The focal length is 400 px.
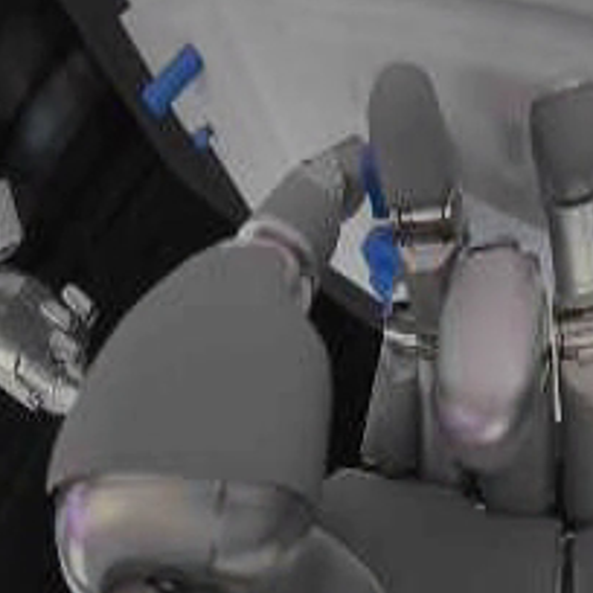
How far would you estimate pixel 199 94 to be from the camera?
25.5 cm

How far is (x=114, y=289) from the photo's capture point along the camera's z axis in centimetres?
120.0

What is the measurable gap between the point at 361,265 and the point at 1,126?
1.10 m

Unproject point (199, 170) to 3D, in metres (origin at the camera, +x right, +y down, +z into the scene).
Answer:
(-0.135, -0.136, 0.526)

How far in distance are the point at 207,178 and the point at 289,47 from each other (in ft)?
1.26

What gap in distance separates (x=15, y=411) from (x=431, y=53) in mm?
1574

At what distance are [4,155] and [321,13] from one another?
3.678ft

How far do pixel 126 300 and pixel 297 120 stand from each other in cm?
107.0

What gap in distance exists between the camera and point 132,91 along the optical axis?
0.51 m

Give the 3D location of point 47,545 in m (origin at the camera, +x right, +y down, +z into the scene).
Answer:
(-0.699, 0.558, 0.926)

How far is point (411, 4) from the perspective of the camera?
102 mm

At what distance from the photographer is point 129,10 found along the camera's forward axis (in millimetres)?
275

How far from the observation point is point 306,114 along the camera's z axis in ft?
0.63

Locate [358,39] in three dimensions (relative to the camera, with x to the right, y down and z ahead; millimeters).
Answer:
(21, -73, 127)

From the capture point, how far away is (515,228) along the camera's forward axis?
0.13m

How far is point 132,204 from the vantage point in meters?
1.16

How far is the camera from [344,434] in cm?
71.7

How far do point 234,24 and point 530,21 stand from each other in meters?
0.15
